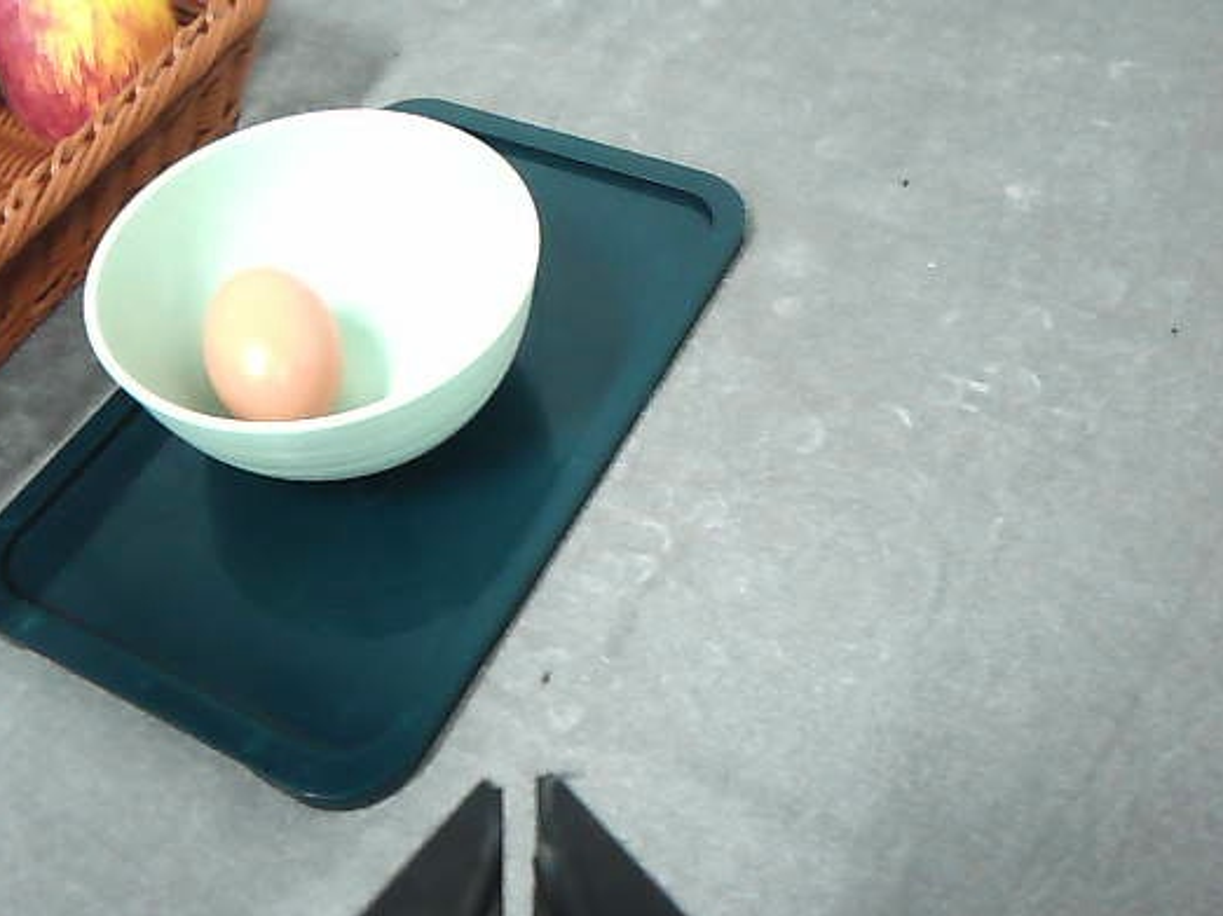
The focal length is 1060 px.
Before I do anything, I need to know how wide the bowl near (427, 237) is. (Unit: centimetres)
12.3 centimetres.
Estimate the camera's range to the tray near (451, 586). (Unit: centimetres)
31.5 centimetres.
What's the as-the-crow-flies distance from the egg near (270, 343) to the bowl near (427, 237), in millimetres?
65 millimetres.
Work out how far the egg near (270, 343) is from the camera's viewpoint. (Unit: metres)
0.314 metres.
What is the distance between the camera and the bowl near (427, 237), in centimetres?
34.1 centimetres.
